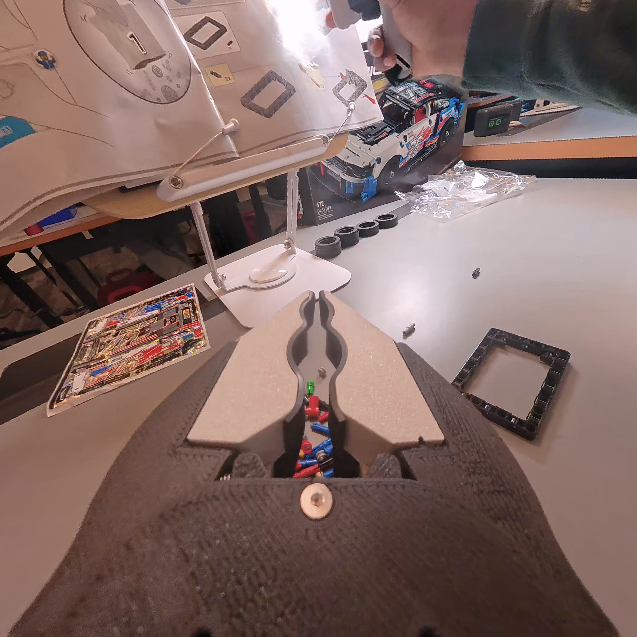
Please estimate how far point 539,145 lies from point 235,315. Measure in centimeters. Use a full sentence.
Going straight from point 539,145 to point 235,315 covers 68.5 centimetres.
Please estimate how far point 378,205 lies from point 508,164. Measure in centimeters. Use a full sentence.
Going straight from point 378,205 to point 508,164 covers 31.0 centimetres.
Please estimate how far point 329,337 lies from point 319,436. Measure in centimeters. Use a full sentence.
Going straight from point 329,337 to point 319,436 covers 12.3 centimetres.
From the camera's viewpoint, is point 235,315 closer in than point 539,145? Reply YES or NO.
YES.
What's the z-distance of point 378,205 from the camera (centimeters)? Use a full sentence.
The range from the camera to point 378,205 is 61.4 centimetres.
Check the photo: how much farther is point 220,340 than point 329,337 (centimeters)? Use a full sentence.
Point 220,340 is farther from the camera than point 329,337 by 21.0 centimetres.
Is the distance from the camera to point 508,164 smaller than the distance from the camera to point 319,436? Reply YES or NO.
NO.
